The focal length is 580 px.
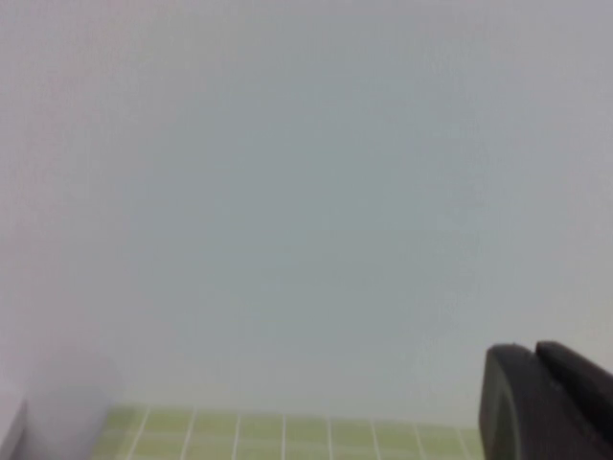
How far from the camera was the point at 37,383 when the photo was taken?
604 millimetres

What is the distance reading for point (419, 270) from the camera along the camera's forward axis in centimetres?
58.6

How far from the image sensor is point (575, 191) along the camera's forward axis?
573 millimetres

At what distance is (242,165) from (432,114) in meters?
0.183

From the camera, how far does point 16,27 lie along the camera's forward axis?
0.501 metres

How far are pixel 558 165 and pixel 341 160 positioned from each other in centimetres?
21.0

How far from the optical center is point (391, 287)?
59.0cm

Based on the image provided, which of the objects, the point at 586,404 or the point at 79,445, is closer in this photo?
the point at 586,404

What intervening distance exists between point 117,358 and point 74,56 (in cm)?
29.7

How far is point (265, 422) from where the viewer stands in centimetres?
63.7

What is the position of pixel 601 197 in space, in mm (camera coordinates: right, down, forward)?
(293, -44, 576)

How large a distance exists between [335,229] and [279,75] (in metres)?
0.154

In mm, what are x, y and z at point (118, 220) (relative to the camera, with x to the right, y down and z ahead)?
(-176, -21, 556)

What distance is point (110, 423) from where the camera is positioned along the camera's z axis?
61.5cm

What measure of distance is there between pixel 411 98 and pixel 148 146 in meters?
0.245

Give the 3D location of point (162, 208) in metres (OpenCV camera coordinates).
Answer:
(-0.134, -0.033, 0.554)

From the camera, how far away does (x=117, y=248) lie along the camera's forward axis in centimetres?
56.4

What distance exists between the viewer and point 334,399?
62.6 centimetres

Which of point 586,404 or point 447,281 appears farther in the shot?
point 447,281

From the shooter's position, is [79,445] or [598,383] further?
[79,445]

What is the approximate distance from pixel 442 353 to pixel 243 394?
215 millimetres
